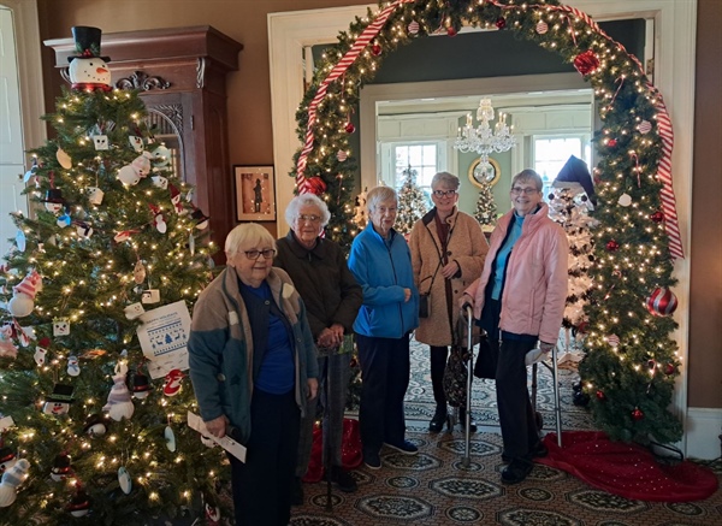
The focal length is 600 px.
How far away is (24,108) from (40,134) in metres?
0.19

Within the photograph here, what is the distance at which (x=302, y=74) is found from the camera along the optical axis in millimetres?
3828

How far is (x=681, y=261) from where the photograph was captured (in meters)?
3.40

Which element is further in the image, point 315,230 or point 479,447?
point 479,447

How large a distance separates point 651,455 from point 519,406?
92 centimetres

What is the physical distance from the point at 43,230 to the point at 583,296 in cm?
361

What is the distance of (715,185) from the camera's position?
336cm

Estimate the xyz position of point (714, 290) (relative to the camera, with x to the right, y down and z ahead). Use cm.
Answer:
(202, 16, 342)

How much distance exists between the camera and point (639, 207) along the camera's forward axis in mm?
3240

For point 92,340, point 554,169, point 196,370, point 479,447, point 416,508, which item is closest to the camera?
point 196,370

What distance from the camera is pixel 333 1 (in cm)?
372

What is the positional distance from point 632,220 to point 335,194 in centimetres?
167

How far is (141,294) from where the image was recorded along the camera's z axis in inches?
98.1

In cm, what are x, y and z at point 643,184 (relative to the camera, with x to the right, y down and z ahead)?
(153, -42, 325)

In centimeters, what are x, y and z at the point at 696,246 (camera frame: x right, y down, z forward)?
(191, -10, 341)

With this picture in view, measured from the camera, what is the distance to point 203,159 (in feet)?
12.3

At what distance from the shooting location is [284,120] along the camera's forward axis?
12.6 feet

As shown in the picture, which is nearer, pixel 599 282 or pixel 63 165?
pixel 63 165

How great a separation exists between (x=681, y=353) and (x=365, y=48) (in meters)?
2.52

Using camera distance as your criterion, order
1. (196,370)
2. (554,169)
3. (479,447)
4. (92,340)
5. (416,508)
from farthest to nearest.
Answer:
(554,169) → (479,447) → (416,508) → (92,340) → (196,370)

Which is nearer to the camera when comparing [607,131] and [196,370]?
[196,370]

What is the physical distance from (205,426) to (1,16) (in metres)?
3.41

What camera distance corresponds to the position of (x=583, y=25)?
10.5ft
